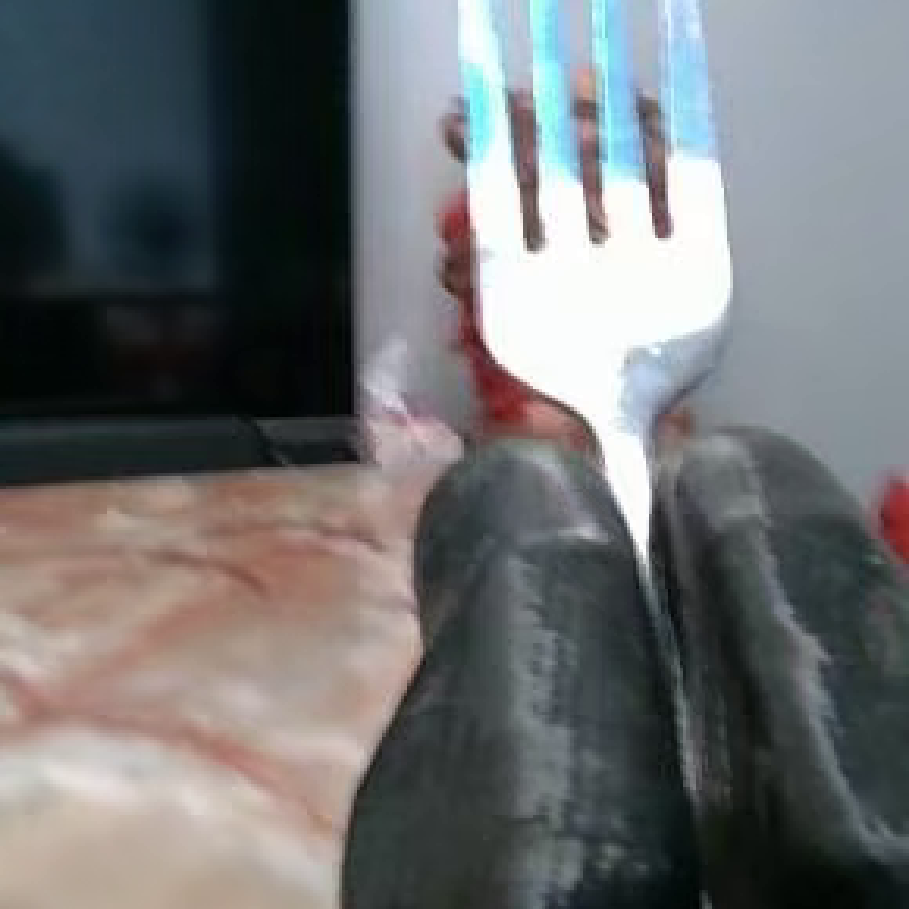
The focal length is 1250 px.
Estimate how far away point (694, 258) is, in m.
0.11
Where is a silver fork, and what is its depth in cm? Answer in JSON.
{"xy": [609, 327], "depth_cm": 10.8}
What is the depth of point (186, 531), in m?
0.70
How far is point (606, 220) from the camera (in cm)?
11.2
